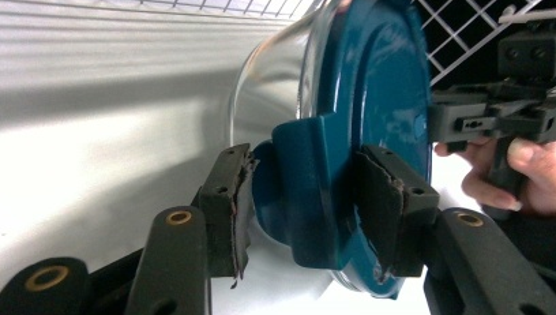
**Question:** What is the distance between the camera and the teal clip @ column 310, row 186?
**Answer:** 0.094 meters

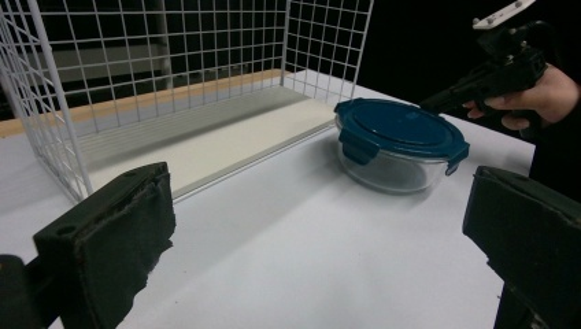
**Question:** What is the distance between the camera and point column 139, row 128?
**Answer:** 0.378 meters

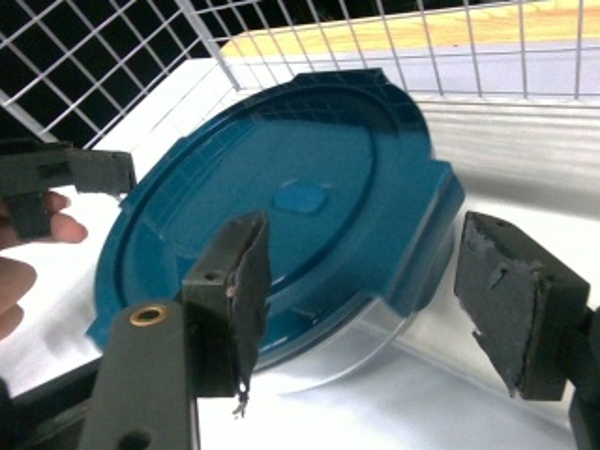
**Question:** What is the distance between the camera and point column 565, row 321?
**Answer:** 0.065 meters

